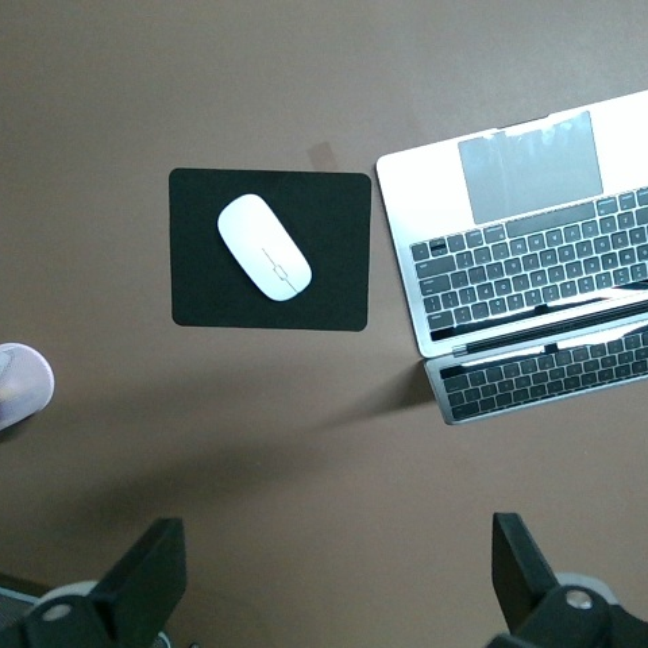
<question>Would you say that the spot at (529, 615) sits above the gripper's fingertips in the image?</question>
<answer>no</answer>
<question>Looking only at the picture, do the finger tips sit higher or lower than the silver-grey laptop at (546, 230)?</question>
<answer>lower</answer>
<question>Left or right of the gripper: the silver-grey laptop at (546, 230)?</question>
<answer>right</answer>
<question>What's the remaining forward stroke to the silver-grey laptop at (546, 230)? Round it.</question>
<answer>38 centimeters</answer>
